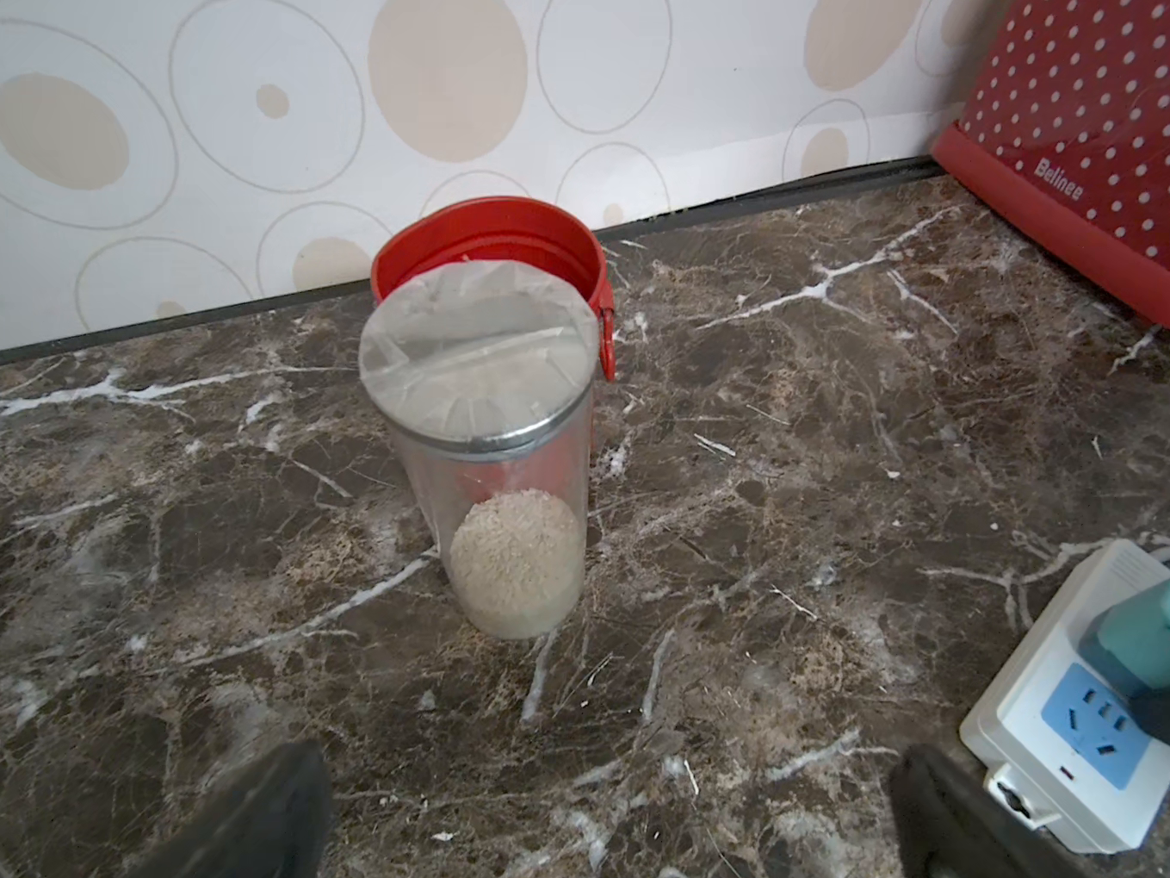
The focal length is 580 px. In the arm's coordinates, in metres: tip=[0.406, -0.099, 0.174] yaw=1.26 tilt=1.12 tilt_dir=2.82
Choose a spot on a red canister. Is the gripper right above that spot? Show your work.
Red canister: pixel (492, 244)
Spot straight below the gripper: (590, 859)
Error right in the image: about -0.053 m
Error up in the image: about 0.228 m
Image right, in the arm's axes = (cos(yaw), sin(yaw)) = (cos(1.26), sin(1.26)) = (0.306, 0.952)
Image up, in the arm's axes = (-sin(yaw), cos(yaw)) = (-0.952, 0.306)
Move = error right * image right + error up * image up = -0.053 * (0.306, 0.952) + 0.228 * (-0.952, 0.306) = (-0.233, 0.019) m
Goal = tip + move = (0.406, -0.099) + (-0.233, 0.019) = (0.173, -0.080) m
Distance to move = sqrt((-0.233)^2 + 0.019^2) = 0.234 m
Lined up (within 0.02 m)? 0.234 >= 0.02, so no
